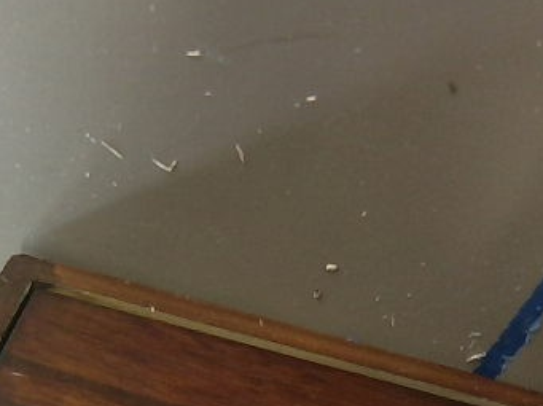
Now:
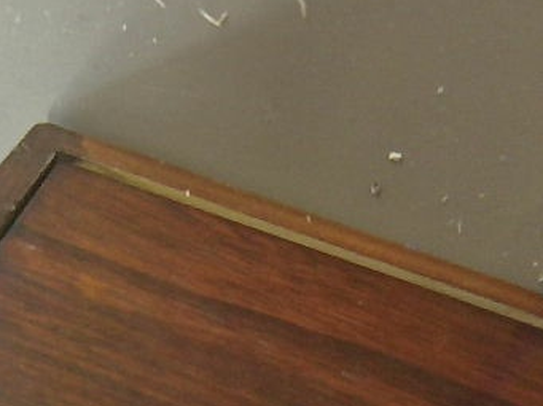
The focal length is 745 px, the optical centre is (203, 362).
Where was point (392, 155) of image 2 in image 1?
[328, 266]
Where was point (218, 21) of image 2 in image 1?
[169, 167]
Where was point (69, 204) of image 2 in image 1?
[48, 330]
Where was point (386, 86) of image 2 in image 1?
[318, 213]
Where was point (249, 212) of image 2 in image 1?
[208, 321]
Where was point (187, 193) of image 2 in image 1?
[152, 309]
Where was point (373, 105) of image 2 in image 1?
[308, 228]
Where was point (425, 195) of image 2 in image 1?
[361, 297]
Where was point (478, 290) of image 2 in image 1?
[414, 375]
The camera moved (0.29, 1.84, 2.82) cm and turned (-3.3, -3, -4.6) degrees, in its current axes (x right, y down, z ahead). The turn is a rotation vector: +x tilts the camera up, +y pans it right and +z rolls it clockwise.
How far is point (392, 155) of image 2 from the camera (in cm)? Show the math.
In image 1: (328, 266)
Lens distortion: small
With the camera's turn undone = (328, 266) rotated by (3.3, 3, 4.6) degrees = (379, 233)
Parallax in y = 233 − 155 = 78 px
Pixels from centre = 233 − 362 = -129 px
Depth = (focal length × move down − pixels from centre × move ahead) / parallax = (745 × 1.84 − (-129) × 2.82) / 78 = (1370.8 − (-363.78)) / 78 = 1734.58 / 78 = 22.2 cm
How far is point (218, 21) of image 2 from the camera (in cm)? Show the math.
In image 1: (169, 167)
Lens distortion: small
With the camera's turn undone = (169, 167) rotated by (3.3, 3, 4.6) degrees = (226, 120)
Parallax in y = 120 − 21 = 99 px
Pixels from centre = 120 − 362 = -242 px
Depth = (focal length × move down − pixels from centre × move ahead) / parallax = (745 × 1.84 − (-242) × 2.82) / 99 = (1370.8 − (-682.44)) / 99 = 2053.24 / 99 = 20.7 cm
